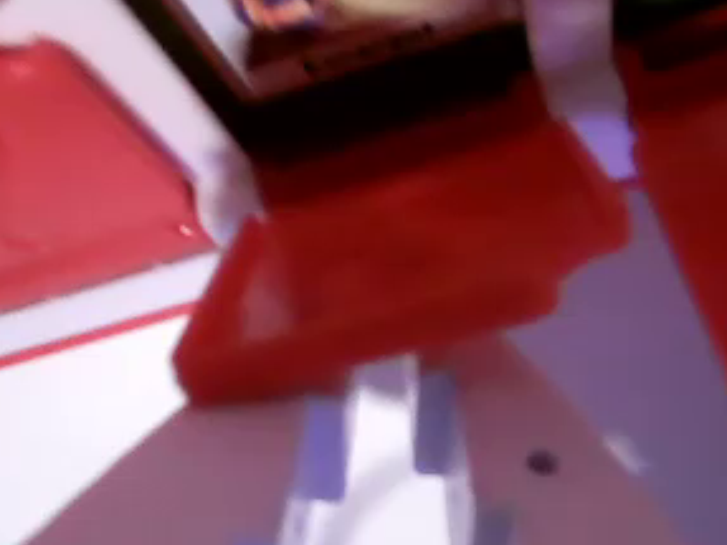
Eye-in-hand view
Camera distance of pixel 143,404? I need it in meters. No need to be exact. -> 0.11 meters.
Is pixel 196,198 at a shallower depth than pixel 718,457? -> Yes.
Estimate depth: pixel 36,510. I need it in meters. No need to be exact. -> 0.12 meters.
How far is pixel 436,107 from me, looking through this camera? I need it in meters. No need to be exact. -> 0.08 meters.
